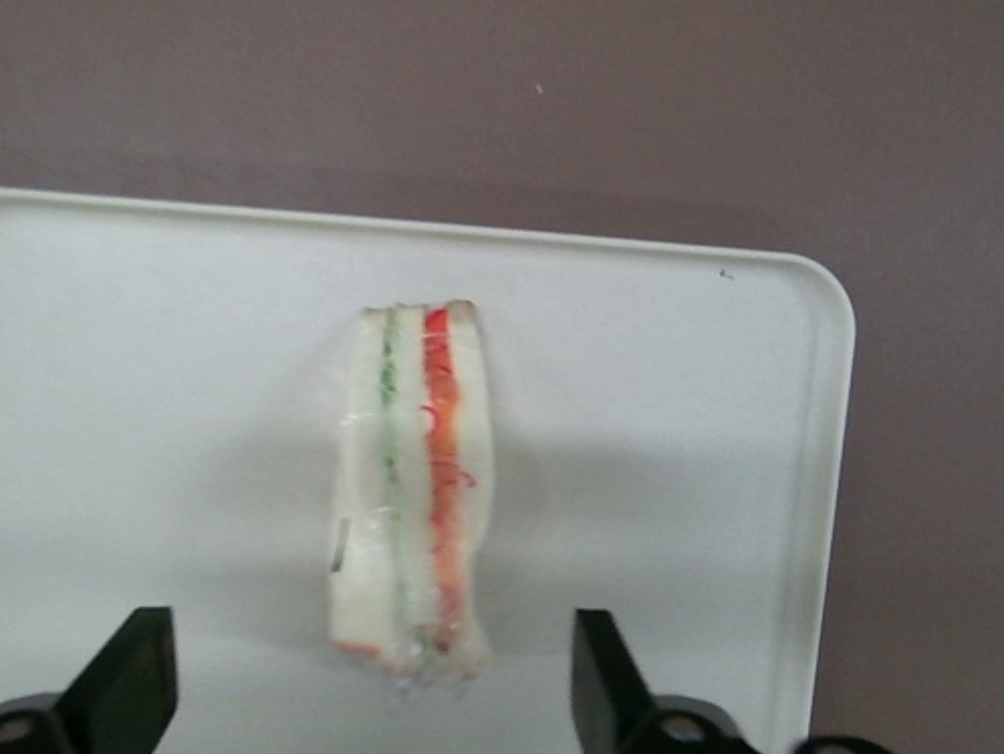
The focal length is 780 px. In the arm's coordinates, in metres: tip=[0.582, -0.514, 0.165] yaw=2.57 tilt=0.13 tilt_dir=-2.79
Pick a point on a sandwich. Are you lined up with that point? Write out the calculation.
Sandwich: pixel (414, 490)
Going straight down, the gripper lands at: (374, 499)
Offset right in the picture: about 0.014 m
Offset up in the picture: about 0.003 m
Picture right, in the arm's axes = (cos(yaw), sin(yaw)) = (cos(2.57), sin(2.57)) = (-0.841, 0.541)
Picture up, in the arm's axes = (-sin(yaw), cos(yaw)) = (-0.541, -0.841)
Move = offset right * picture right + offset up * picture up = 0.014 * (-0.841, 0.541) + 0.003 * (-0.541, -0.841) = (-0.013, 0.005) m
Goal = tip + move = (0.582, -0.514) + (-0.013, 0.005) = (0.569, -0.509) m
Distance to move = sqrt((-0.013)^2 + 0.005^2) = 0.014 m
Lined up (within 0.02 m)? 0.014 < 0.02, so yes
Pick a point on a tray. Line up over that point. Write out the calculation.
Tray: pixel (91, 408)
Going straight down, the gripper lands at: (374, 499)
Offset right in the picture: about -0.112 m
Offset up in the picture: about 0.032 m
Picture right, in the arm's axes = (cos(yaw), sin(yaw)) = (cos(2.57), sin(2.57)) = (-0.841, 0.541)
Picture up, in the arm's axes = (-sin(yaw), cos(yaw)) = (-0.541, -0.841)
Move = offset right * picture right + offset up * picture up = -0.112 * (-0.841, 0.541) + 0.032 * (-0.541, -0.841) = (0.077, -0.088) m
Goal = tip + move = (0.582, -0.514) + (0.077, -0.088) = (0.659, -0.602) m
Distance to move = sqrt(0.077^2 + (-0.088)^2) = 0.117 m
Lined up to begin with (within 0.02 m)? 0.117 >= 0.02, so no
